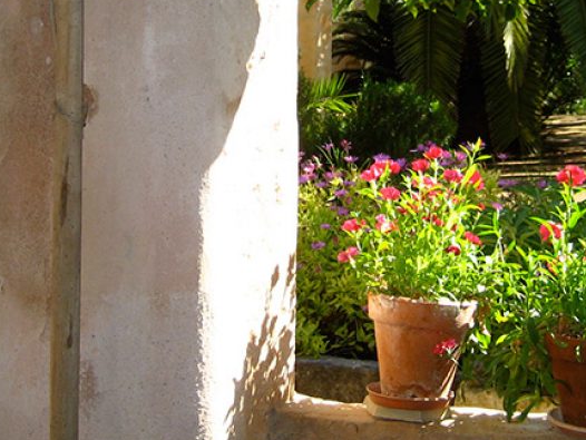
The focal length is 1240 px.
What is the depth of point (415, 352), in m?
3.322
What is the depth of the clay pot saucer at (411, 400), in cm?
332.4
